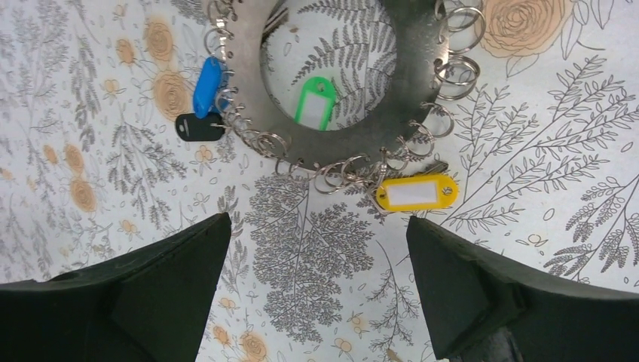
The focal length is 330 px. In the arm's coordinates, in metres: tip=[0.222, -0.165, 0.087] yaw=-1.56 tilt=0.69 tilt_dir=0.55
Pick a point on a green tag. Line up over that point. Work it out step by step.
Green tag: pixel (318, 97)
Spot straight below the gripper: (361, 183)
Gap right in the picture: about -0.030 m
Gap up in the picture: about 0.054 m
Picture right, in the arm's axes = (cos(yaw), sin(yaw)) = (cos(-1.56), sin(-1.56)) = (0.011, -1.000)
Picture up, in the arm's axes = (-sin(yaw), cos(yaw)) = (1.000, 0.011)
Move = gap right * picture right + gap up * picture up = -0.030 * (0.011, -1.000) + 0.054 * (1.000, 0.011) = (0.054, 0.031) m
Goal = tip + move = (0.222, -0.165) + (0.054, 0.031) = (0.276, -0.134) m
Distance to move = sqrt(0.054^2 + 0.031^2) = 0.062 m
Already lined up (within 0.02 m)? 0.062 >= 0.02, so no
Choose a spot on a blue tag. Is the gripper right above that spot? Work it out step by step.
Blue tag: pixel (209, 82)
Spot straight below the gripper: (361, 183)
Gap right in the picture: about -0.105 m
Gap up in the picture: about 0.063 m
Picture right, in the arm's axes = (cos(yaw), sin(yaw)) = (cos(-1.56), sin(-1.56)) = (0.011, -1.000)
Picture up, in the arm's axes = (-sin(yaw), cos(yaw)) = (1.000, 0.011)
Move = gap right * picture right + gap up * picture up = -0.105 * (0.011, -1.000) + 0.063 * (1.000, 0.011) = (0.062, 0.106) m
Goal = tip + move = (0.222, -0.165) + (0.062, 0.106) = (0.284, -0.059) m
Distance to move = sqrt(0.062^2 + 0.106^2) = 0.123 m
Lined up (within 0.02 m)? 0.123 >= 0.02, so no
